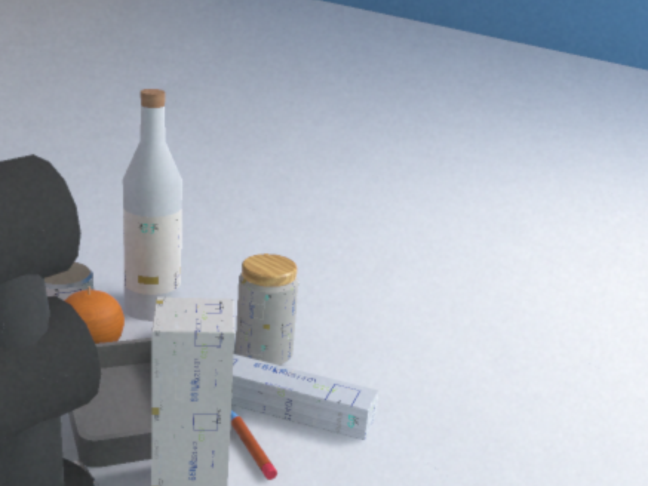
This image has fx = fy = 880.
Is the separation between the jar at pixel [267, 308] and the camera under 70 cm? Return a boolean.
false

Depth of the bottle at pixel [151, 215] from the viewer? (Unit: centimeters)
Roughly 111 cm from the viewpoint.

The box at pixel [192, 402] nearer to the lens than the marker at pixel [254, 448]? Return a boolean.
true

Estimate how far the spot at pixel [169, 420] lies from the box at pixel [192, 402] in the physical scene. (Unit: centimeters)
3 cm or so.

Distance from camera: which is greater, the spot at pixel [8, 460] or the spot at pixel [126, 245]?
Probably the spot at pixel [126, 245].

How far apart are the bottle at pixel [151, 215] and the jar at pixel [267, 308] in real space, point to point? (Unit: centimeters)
Straight line: 20 cm.

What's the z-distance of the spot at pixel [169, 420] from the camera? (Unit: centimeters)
Somewhere near 79 cm.

